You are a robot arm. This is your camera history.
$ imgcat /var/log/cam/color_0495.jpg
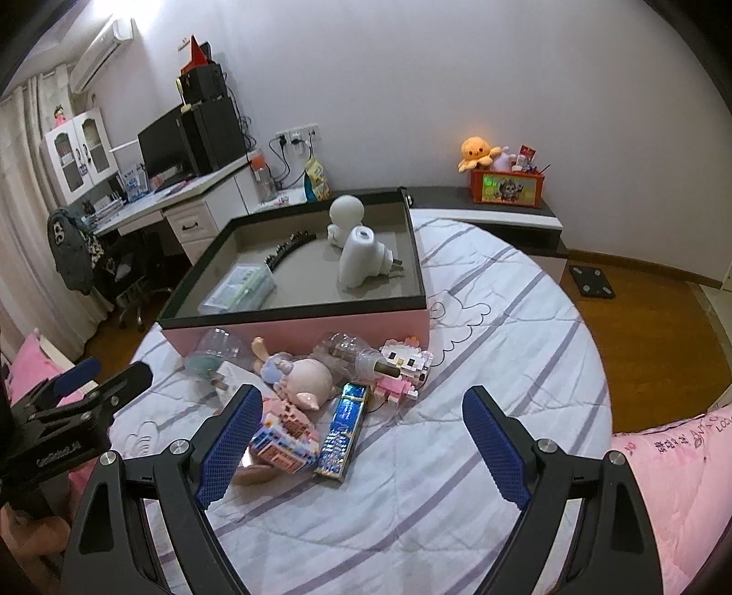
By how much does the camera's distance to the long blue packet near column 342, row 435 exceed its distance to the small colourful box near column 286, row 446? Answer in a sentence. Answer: The distance from the camera to the long blue packet near column 342, row 435 exceeds that to the small colourful box near column 286, row 446 by 0.027 metres.
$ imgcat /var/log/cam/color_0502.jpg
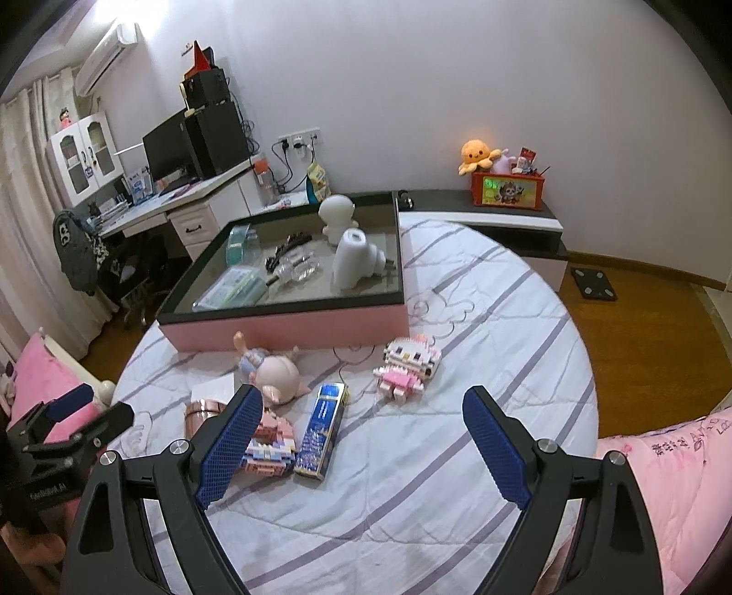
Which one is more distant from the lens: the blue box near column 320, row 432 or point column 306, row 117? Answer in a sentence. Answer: Between the blue box near column 320, row 432 and point column 306, row 117, the more distant from the lens is point column 306, row 117.
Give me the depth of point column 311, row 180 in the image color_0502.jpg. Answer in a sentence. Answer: Relative to the camera, point column 311, row 180 in the image color_0502.jpg sits at a depth of 1.218 metres.
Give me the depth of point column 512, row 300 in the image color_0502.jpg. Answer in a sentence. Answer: The z-distance from the camera to point column 512, row 300 in the image color_0502.jpg is 0.264 metres.
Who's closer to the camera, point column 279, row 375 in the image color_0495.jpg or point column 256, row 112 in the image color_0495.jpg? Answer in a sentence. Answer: Checking point column 279, row 375 in the image color_0495.jpg against point column 256, row 112 in the image color_0495.jpg, the one with less depth is point column 279, row 375 in the image color_0495.jpg.
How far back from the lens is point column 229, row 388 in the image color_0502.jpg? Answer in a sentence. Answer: The estimated depth of point column 229, row 388 in the image color_0502.jpg from the camera is 0.226 metres.
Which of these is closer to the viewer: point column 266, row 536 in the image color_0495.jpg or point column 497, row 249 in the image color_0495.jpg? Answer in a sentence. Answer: Between point column 266, row 536 in the image color_0495.jpg and point column 497, row 249 in the image color_0495.jpg, the lens is nearest to point column 266, row 536 in the image color_0495.jpg.
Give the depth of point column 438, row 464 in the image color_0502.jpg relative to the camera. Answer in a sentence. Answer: The camera depth at point column 438, row 464 in the image color_0502.jpg is 0.168 metres.
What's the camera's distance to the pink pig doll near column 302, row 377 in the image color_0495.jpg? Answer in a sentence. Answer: The z-distance from the camera to the pink pig doll near column 302, row 377 in the image color_0495.jpg is 0.206 metres.
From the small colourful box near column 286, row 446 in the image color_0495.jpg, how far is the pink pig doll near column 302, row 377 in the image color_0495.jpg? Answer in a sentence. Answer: The 3D distance between the small colourful box near column 286, row 446 in the image color_0495.jpg and the pink pig doll near column 302, row 377 in the image color_0495.jpg comes to 0.058 metres.
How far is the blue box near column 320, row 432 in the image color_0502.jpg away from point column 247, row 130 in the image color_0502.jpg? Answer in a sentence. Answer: The estimated distance from point column 247, row 130 in the image color_0502.jpg to the blue box near column 320, row 432 in the image color_0502.jpg is 1.638 metres.
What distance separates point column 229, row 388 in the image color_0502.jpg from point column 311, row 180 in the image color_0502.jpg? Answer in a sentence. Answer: The estimated distance from point column 311, row 180 in the image color_0502.jpg to point column 229, row 388 in the image color_0502.jpg is 1.217 metres.
